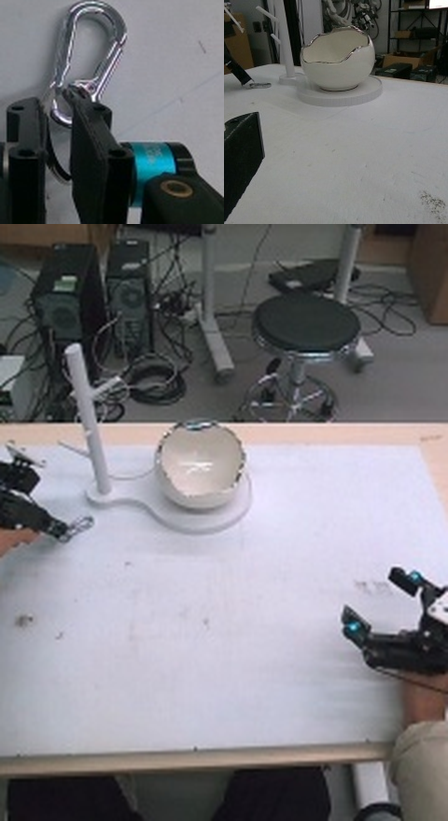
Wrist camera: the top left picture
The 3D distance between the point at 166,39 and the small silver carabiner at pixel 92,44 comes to 3.0 cm.
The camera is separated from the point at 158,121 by 13.9 cm.
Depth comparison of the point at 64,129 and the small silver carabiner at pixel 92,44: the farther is the small silver carabiner at pixel 92,44.
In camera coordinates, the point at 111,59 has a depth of 13.4 cm.
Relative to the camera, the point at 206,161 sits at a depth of 14.5 cm.
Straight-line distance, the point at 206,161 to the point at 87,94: 5.9 cm.
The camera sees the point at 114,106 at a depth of 13.3 cm.
